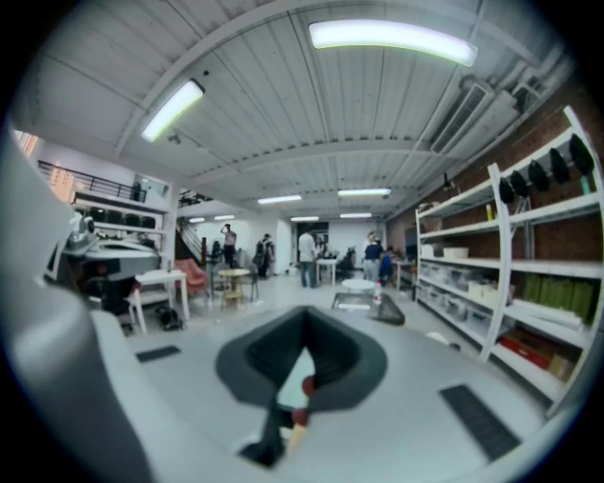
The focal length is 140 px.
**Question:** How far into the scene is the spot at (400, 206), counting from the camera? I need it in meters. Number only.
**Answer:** 4.633

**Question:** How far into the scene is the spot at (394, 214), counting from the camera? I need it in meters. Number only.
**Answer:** 5.117

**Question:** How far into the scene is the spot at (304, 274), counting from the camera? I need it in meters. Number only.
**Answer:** 4.124

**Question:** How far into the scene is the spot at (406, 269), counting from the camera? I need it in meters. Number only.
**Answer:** 3.992

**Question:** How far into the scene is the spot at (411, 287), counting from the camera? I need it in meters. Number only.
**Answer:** 3.485

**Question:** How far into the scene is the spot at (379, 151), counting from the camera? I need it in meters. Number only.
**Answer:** 1.875

